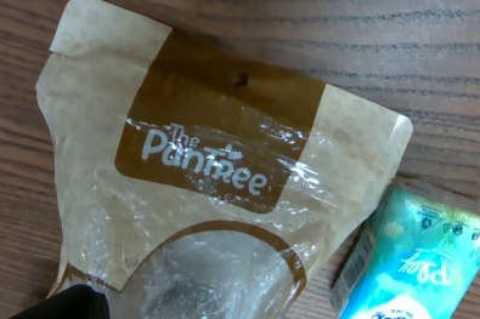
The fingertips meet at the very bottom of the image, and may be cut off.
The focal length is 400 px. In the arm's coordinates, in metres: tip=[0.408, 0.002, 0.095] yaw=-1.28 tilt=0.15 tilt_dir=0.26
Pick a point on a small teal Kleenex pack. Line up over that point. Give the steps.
Small teal Kleenex pack: pixel (429, 231)
Where the gripper would land: (288, 191)
Gap right in the image ≈ 0.062 m
Gap up in the image ≈ -0.014 m
Image right, in the arm's axes = (cos(yaw), sin(yaw)) = (cos(-1.28), sin(-1.28)) = (0.287, -0.958)
Image up, in the arm's axes = (-sin(yaw), cos(yaw)) = (0.958, 0.287)
Move = gap right * image right + gap up * image up = 0.062 * (0.287, -0.958) + (-0.014) * (0.958, 0.287) = (0.004, -0.063) m
Goal = tip + move = (0.408, 0.002) + (0.004, -0.063) = (0.412, -0.061) m
Distance to move = sqrt(0.004^2 + (-0.063)^2) = 0.063 m
Lined up to begin with (within 0.02 m)? 0.063 >= 0.02, so no
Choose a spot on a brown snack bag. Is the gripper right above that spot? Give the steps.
Brown snack bag: pixel (226, 158)
Where the gripper would land: (288, 191)
Gap right in the image ≈ -0.026 m
Gap up in the image ≈ 0.016 m
Image right, in the arm's axes = (cos(yaw), sin(yaw)) = (cos(-1.28), sin(-1.28)) = (0.287, -0.958)
Image up, in the arm's axes = (-sin(yaw), cos(yaw)) = (0.958, 0.287)
Move = gap right * image right + gap up * image up = -0.026 * (0.287, -0.958) + 0.016 * (0.958, 0.287) = (0.008, 0.029) m
Goal = tip + move = (0.408, 0.002) + (0.008, 0.029) = (0.416, 0.031) m
Distance to move = sqrt(0.008^2 + 0.029^2) = 0.030 m
Lined up (within 0.02 m)? 0.030 >= 0.02, so no
